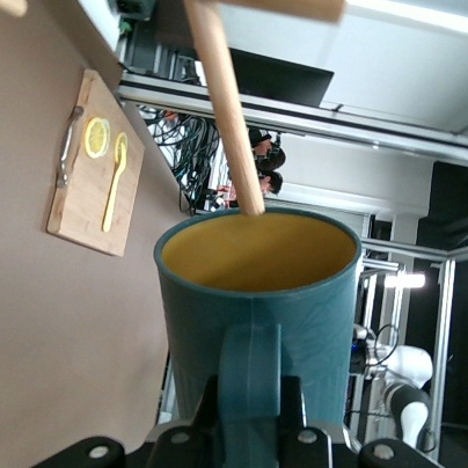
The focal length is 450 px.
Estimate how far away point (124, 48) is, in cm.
76.5
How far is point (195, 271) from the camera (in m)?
0.184
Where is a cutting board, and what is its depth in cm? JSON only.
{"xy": [78, 207], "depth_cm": 64.9}
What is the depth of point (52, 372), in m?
0.680
